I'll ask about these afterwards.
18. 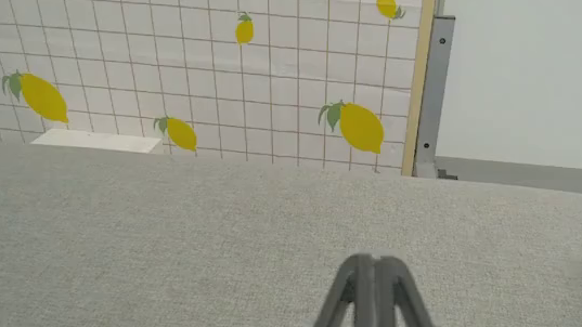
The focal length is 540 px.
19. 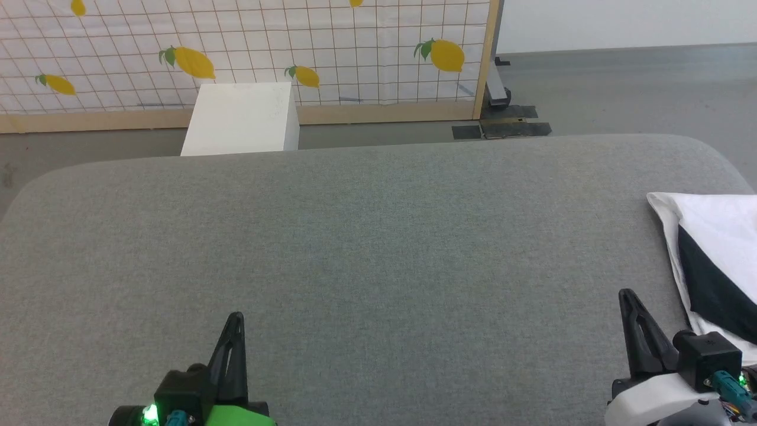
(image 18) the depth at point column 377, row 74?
About 0.923m.
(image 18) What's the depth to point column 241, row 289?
About 0.313m.
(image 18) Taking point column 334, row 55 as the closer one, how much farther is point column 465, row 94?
About 0.148m.
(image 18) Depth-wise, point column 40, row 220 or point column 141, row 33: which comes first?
Point column 40, row 220.
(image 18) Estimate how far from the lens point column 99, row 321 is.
About 0.291m.
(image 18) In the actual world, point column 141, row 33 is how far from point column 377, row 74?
About 0.411m.
